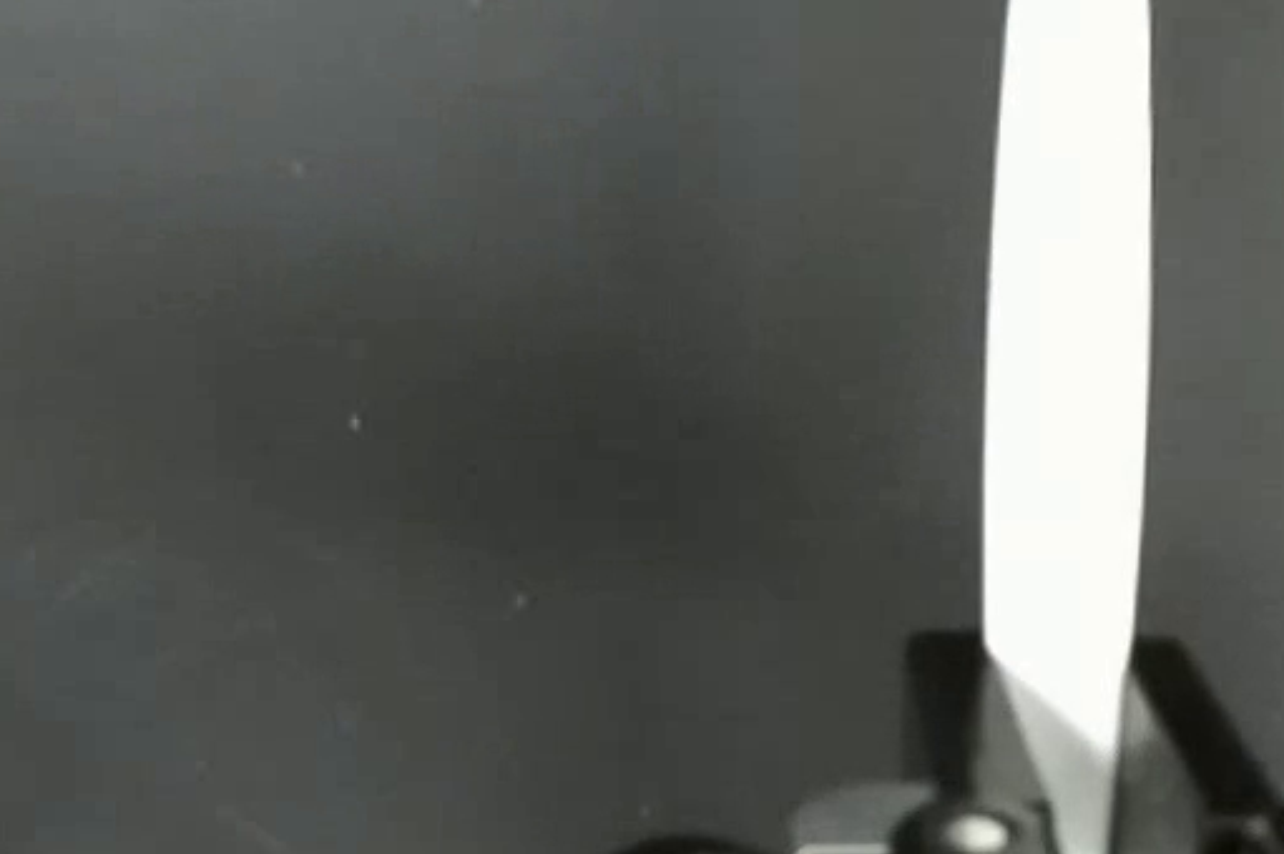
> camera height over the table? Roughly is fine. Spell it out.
Twenty-one centimetres
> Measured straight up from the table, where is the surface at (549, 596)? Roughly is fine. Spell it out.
Zero centimetres
